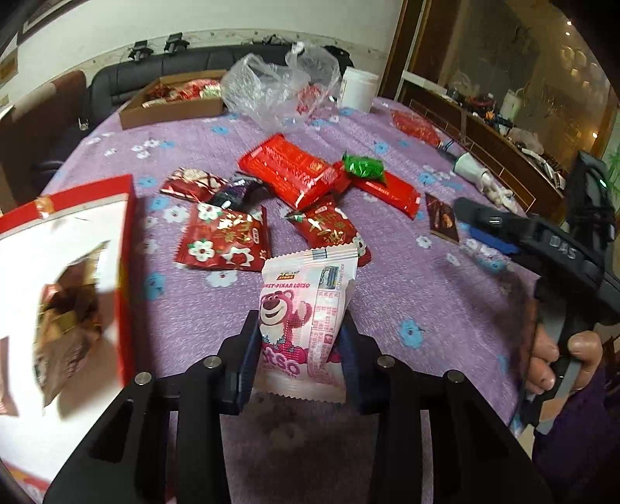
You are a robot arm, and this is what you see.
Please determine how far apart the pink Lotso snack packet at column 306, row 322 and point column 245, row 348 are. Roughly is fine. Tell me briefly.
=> About 3 centimetres apart.
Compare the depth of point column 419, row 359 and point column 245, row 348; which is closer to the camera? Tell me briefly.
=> Point column 245, row 348 is in front.
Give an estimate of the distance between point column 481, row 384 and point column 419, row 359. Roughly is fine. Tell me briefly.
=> Looks like 7 centimetres.
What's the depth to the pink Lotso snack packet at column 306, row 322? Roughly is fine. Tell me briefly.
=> It's roughly 10 centimetres from the lens.
